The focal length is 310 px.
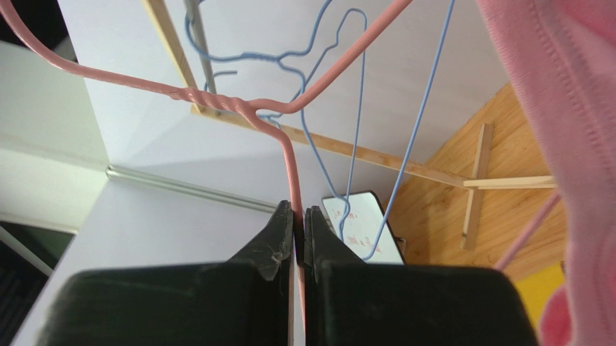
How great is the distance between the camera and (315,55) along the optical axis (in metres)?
0.651

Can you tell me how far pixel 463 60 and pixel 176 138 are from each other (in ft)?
2.515

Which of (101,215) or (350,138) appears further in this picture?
(101,215)

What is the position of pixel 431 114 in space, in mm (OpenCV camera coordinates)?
(310, -139, 748)

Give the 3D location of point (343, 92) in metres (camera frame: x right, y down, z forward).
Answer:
(0.091, -0.186, 0.720)

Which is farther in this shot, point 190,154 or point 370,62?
point 190,154

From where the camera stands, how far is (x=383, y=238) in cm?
75.0

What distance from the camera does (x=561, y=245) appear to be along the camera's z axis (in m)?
0.468

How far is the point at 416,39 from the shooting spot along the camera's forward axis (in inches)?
23.60

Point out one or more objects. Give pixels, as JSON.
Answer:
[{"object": "thin pink wire hanger", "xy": [217, 101]}]

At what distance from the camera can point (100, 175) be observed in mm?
1206

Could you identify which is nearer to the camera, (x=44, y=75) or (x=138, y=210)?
(x=138, y=210)

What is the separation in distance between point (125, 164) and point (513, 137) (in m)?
1.105

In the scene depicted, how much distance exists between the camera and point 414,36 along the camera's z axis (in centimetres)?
59.6

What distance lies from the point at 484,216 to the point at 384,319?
2.300 feet

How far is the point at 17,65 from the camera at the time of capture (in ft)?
3.852

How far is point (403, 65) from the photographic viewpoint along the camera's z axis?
2.128ft

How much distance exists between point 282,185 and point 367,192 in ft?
1.273
